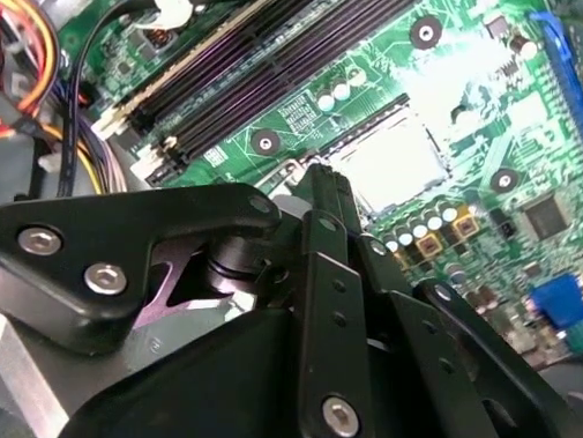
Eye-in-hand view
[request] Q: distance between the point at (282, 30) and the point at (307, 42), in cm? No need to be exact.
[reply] 1cm.
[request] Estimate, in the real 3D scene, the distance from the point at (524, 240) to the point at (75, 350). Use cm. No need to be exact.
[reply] 20cm.
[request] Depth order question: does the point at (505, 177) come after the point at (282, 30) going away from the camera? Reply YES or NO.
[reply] YES.
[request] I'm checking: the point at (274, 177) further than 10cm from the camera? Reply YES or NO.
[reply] YES.
